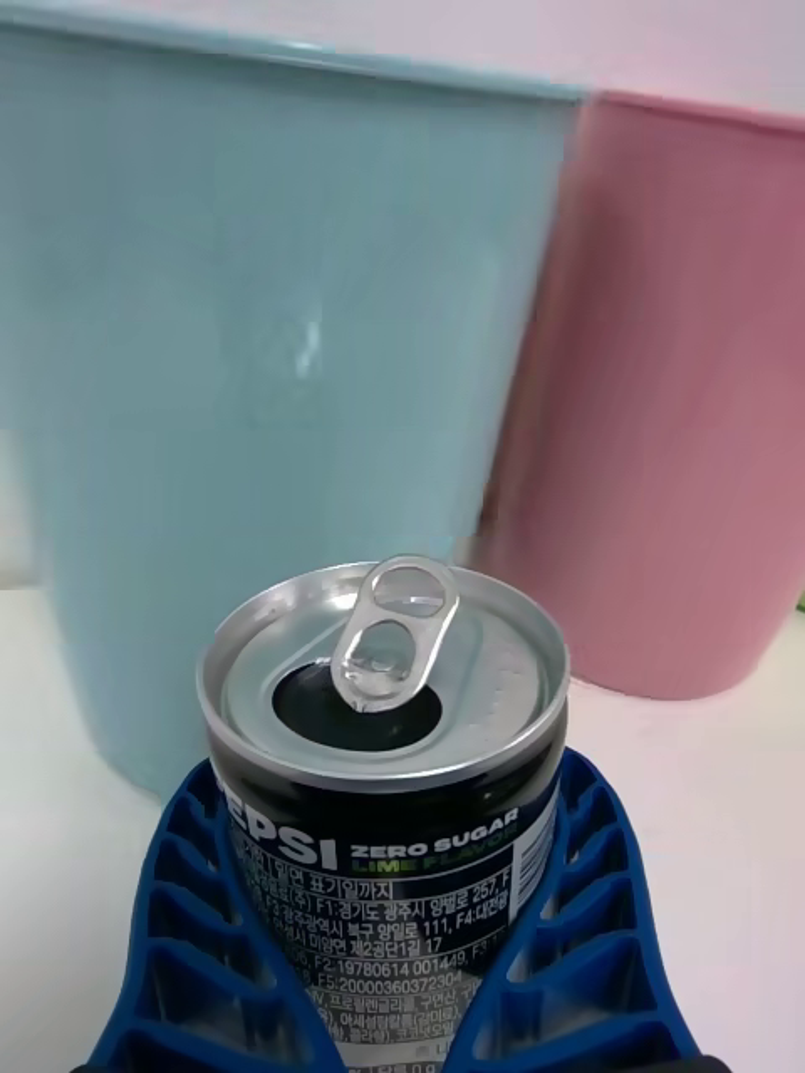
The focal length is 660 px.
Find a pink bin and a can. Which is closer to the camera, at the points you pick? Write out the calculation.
Pink bin: pixel (653, 448), depth ≈ 23.7 cm
Can: pixel (389, 780), depth ≈ 8.3 cm
Comparison: 8.3 < 23.7
Closer: can
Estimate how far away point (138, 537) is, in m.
0.160
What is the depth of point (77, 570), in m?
0.178
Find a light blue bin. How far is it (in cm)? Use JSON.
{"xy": [210, 329], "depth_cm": 12.4}
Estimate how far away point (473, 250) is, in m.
0.130
